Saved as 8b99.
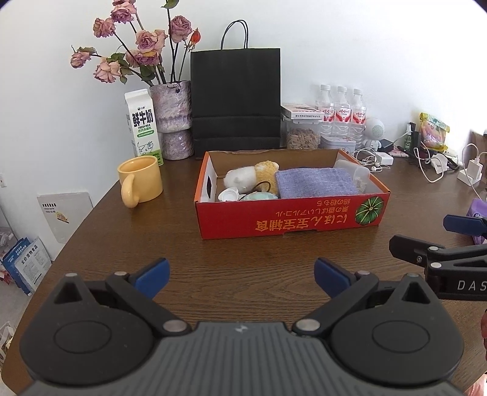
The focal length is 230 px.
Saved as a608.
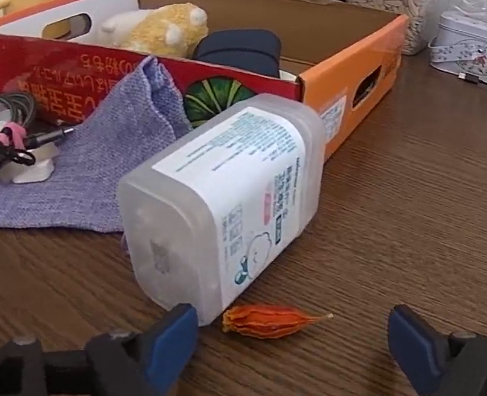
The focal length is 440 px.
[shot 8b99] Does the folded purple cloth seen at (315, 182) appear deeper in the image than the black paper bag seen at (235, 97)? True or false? False
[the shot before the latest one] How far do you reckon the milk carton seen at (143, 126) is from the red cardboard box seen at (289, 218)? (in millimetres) A straight line from the milk carton seen at (143, 126) to the red cardboard box seen at (289, 218) would be 477 millimeters long.
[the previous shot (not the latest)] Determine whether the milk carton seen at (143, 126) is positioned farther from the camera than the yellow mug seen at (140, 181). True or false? True
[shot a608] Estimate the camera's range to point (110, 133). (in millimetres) The scene depth at point (110, 133) is 247 millimeters.
